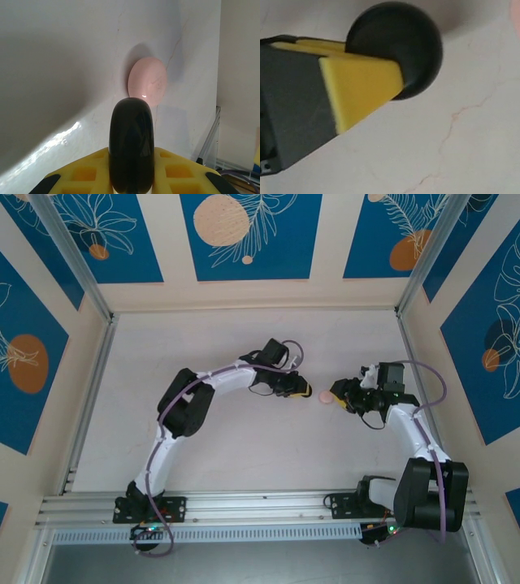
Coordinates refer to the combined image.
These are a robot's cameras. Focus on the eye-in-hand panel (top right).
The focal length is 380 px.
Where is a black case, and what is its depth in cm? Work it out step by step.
Position in the image: (396, 44)
Edges: (365, 11), (432, 81)
Size in pixels = sqrt((432 - 365)^2 + (81 - 11)^2) = 97 px
Actual size: about 4.8 cm
Depth = focal length * actual size / size in pixels = 380 * 4.8 / 97 = 18.8 cm
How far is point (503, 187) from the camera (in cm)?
20.9
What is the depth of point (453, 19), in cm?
21.8
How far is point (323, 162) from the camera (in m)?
0.373
